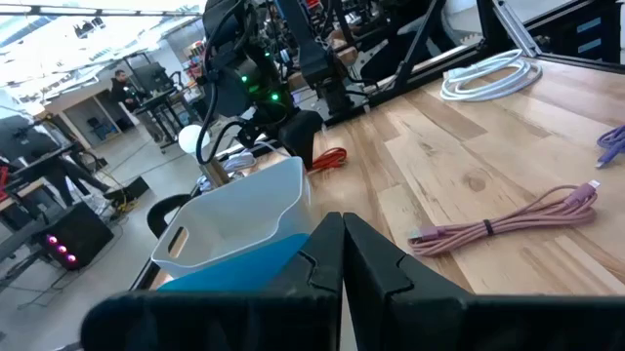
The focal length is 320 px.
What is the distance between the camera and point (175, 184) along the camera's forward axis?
441.2 centimetres

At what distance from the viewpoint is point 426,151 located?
486 mm

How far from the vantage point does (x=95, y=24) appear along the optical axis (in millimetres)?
4723

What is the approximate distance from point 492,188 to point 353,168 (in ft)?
0.762

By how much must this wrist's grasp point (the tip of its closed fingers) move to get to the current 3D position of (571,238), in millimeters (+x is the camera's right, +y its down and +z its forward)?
(209, 32, 157)

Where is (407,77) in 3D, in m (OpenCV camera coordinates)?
(0.219, -0.239, 0.746)

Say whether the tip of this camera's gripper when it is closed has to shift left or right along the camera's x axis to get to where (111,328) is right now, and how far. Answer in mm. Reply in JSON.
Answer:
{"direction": "left", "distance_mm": 33}

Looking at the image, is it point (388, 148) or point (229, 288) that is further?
point (388, 148)

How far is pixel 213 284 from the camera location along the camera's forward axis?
13.51 inches

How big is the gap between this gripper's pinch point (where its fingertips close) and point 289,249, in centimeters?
22.4

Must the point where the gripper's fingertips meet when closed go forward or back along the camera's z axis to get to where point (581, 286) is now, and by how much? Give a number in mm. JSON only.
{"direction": "forward", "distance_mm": 122}

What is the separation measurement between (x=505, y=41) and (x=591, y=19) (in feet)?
0.625

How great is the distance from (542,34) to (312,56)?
1.712 feet

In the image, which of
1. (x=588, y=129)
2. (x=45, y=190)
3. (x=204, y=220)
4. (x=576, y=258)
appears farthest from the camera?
(x=45, y=190)

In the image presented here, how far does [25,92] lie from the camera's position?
14.324ft

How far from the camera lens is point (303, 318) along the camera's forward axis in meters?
0.035

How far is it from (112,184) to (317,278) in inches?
218.10

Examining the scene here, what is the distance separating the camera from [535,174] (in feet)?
1.137

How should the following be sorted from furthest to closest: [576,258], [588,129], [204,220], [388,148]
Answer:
1. [388,148]
2. [204,220]
3. [588,129]
4. [576,258]

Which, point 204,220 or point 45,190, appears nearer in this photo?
point 204,220

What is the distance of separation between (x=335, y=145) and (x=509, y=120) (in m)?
0.315

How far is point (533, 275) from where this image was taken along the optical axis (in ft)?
0.834

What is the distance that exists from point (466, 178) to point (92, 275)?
3.672 meters

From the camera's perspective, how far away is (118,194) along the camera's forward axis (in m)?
4.491

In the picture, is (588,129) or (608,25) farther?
(608,25)

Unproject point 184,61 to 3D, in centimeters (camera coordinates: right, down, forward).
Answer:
(-217.6, -194.2, 523.5)

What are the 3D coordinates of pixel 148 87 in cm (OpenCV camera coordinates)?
(-269.6, -148.3, 510.5)
